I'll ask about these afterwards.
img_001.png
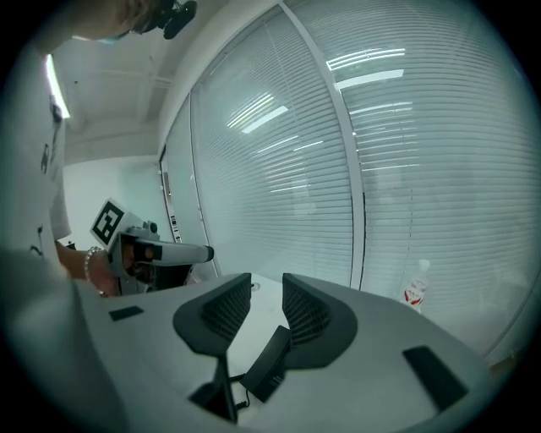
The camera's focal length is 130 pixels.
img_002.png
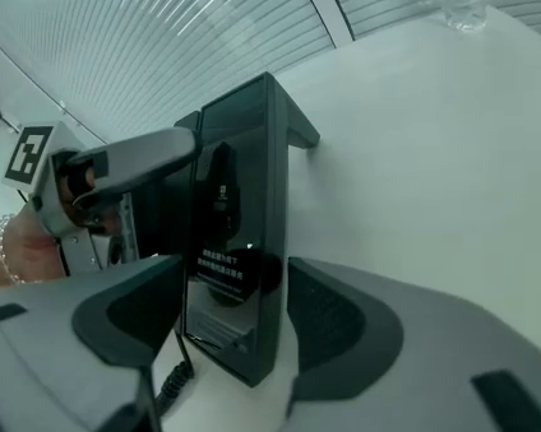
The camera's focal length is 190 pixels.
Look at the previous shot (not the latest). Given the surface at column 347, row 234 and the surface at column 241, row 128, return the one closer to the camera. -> surface at column 347, row 234
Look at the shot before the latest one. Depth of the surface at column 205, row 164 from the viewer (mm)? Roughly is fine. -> 863
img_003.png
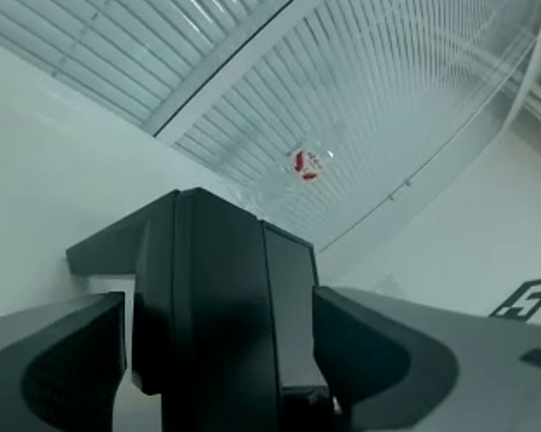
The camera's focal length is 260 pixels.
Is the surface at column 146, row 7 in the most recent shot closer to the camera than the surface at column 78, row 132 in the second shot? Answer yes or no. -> Yes.
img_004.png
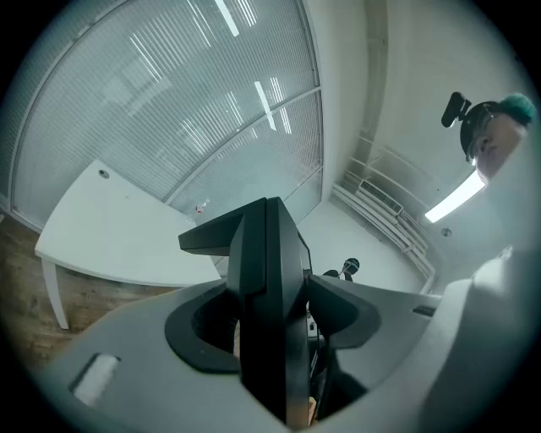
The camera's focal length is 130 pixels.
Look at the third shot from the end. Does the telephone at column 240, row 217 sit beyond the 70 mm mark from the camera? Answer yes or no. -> Yes.
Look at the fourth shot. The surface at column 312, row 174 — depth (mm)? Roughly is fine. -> 1767
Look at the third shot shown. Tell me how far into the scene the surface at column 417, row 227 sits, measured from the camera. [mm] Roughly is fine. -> 2043
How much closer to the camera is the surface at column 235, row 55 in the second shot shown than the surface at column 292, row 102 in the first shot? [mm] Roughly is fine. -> 92
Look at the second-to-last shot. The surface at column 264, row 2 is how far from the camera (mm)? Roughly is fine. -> 298
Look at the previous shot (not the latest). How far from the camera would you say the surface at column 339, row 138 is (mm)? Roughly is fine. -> 430
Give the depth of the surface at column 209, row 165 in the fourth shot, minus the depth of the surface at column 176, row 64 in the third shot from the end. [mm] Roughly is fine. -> 488
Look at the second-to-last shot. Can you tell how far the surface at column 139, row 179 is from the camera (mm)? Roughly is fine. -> 250
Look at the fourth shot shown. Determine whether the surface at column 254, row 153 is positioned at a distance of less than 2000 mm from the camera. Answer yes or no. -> Yes.
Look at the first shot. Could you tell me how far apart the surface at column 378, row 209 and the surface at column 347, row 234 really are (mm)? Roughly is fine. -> 134
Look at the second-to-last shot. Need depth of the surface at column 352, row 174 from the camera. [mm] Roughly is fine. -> 867
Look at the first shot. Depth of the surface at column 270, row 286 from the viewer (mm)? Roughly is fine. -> 589
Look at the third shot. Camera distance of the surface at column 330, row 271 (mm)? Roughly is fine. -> 1798
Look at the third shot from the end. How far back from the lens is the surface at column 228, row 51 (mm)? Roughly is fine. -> 318
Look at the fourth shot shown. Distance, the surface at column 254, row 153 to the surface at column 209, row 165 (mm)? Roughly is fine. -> 390
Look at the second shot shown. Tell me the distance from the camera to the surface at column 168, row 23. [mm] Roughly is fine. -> 250
